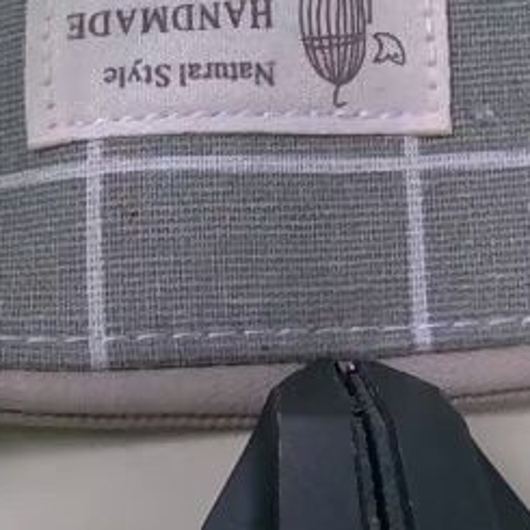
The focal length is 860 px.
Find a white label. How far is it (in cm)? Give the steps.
Pixel: (236, 44)
Endpoints: (24, 52), (448, 38)
Size in the image = √((448 - 24)² + (52 - 38)²) = 424 px
Real size ≈ 5.2 cm
Distance = focal length · real size / size in the image = 860 · 5.2 / 424 = 10.5 cm
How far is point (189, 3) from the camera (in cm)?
10.3
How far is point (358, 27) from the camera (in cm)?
10.1
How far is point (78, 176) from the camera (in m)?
0.10
